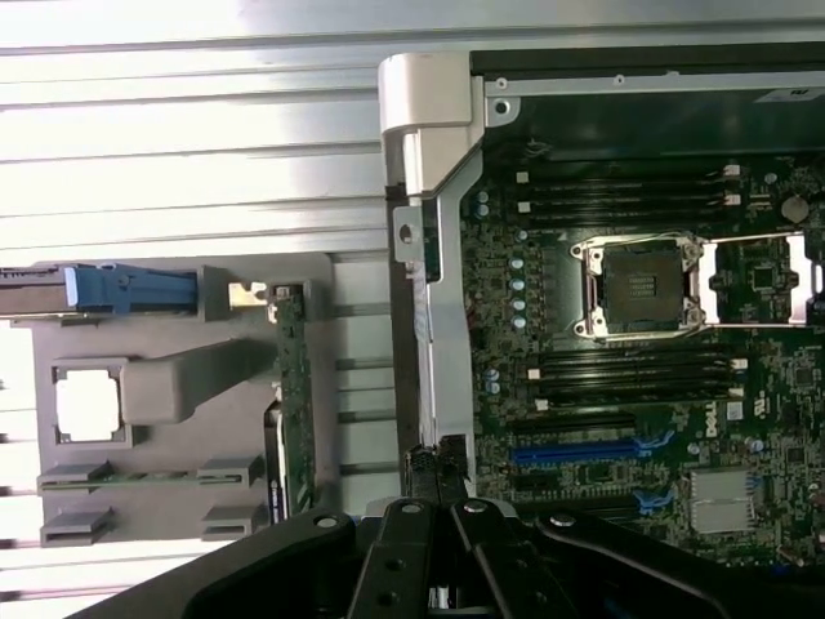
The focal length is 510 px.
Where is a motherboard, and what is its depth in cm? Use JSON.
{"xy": [646, 308], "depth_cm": 36.3}
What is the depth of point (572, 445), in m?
0.36
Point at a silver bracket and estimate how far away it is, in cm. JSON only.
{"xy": [407, 222], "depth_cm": 22.4}
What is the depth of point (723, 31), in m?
0.37
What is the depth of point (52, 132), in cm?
36.9
